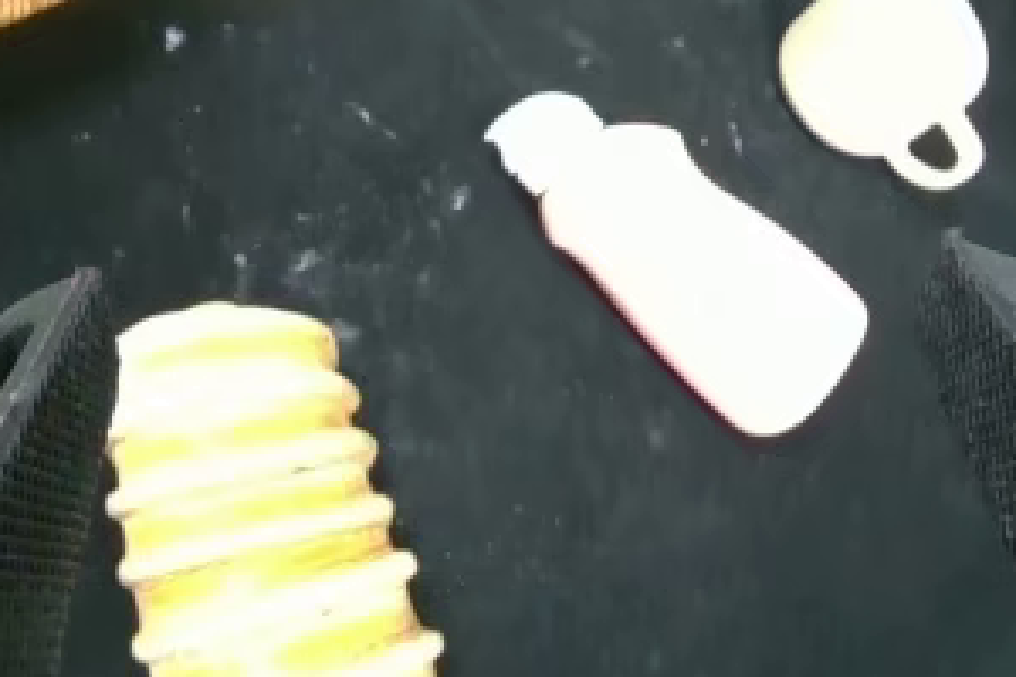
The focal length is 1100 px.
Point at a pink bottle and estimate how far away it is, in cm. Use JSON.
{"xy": [726, 292], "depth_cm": 29.9}
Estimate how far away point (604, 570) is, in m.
0.292
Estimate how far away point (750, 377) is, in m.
0.295
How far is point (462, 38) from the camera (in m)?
0.332
